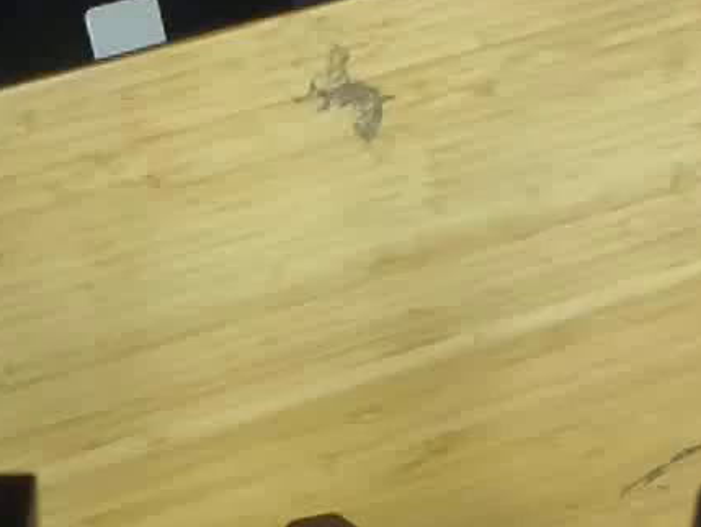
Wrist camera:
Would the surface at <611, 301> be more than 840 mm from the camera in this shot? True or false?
false
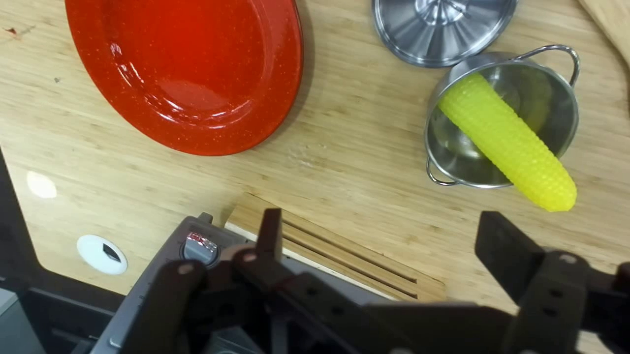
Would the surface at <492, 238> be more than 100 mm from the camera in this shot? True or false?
true
